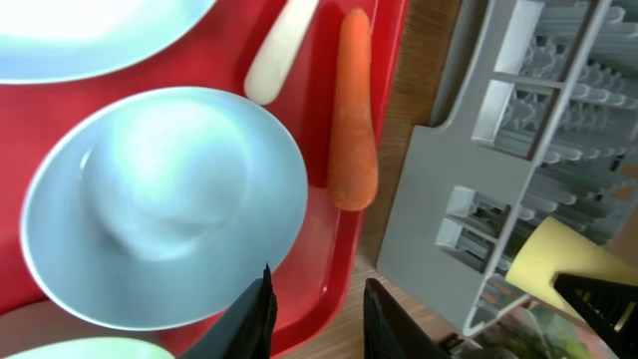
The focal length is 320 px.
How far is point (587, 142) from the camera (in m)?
0.428
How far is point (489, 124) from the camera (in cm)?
24.3
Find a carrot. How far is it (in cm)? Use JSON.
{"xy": [353, 166], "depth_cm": 21.8}
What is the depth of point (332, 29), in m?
0.202
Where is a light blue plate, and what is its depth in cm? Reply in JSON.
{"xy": [164, 207], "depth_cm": 18.1}
